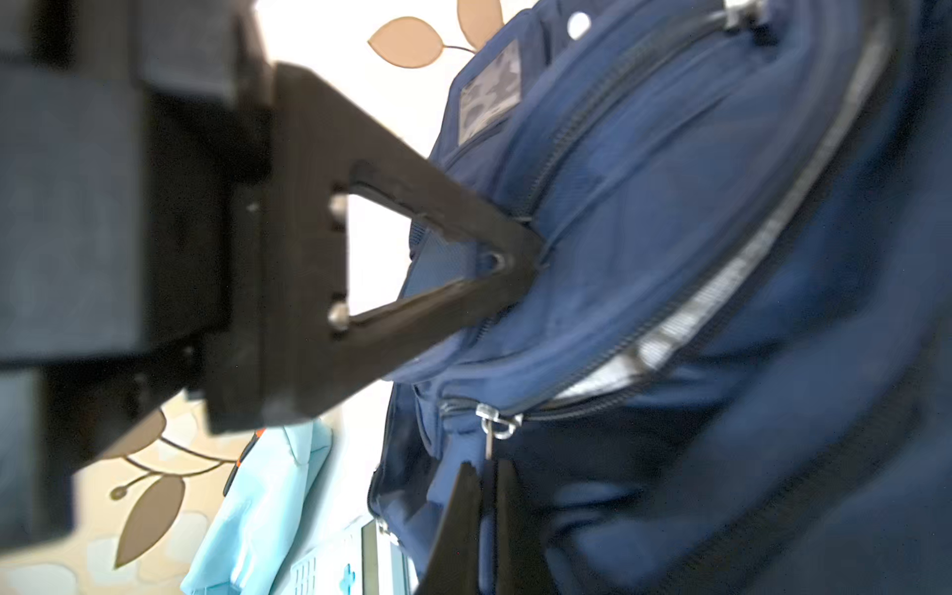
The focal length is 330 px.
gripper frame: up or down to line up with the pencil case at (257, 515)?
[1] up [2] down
2
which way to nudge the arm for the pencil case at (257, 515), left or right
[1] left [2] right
1
